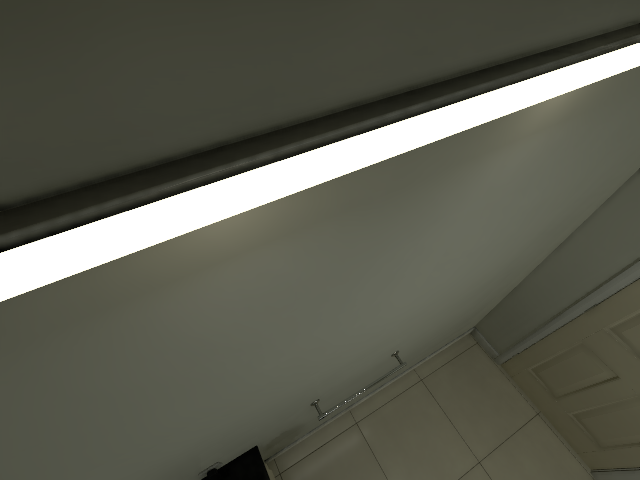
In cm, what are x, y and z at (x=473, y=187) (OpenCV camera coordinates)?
(29.9, -10.2, 62.6)

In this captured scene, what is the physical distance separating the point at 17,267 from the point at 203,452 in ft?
3.693

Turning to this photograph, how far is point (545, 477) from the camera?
214.0 cm

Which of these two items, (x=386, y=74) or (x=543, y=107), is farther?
(x=543, y=107)

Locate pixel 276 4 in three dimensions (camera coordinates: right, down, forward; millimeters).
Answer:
(-31, -166, 227)

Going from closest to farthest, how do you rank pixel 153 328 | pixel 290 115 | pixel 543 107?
1. pixel 290 115
2. pixel 153 328
3. pixel 543 107

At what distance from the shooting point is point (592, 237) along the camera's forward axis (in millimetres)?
1595

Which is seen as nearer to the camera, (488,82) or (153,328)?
(488,82)

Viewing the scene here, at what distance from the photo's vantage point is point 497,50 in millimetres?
377

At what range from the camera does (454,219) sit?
69.8cm

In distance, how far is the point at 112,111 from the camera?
0.224 m

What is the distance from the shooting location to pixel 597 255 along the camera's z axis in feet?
5.271

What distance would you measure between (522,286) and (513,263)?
78.9 centimetres

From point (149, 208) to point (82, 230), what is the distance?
4.7 centimetres

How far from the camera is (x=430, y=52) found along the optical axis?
32.8 centimetres

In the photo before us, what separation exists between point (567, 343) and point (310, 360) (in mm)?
1864

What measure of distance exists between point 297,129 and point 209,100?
82 millimetres

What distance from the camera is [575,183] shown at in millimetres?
991

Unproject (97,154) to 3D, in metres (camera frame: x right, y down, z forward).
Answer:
(-0.166, -0.064, 0.239)

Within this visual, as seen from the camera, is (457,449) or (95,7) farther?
(457,449)

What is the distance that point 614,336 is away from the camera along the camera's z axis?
1.691 meters

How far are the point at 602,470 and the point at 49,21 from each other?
3185 mm

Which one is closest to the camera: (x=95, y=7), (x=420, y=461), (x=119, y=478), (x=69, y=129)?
(x=95, y=7)
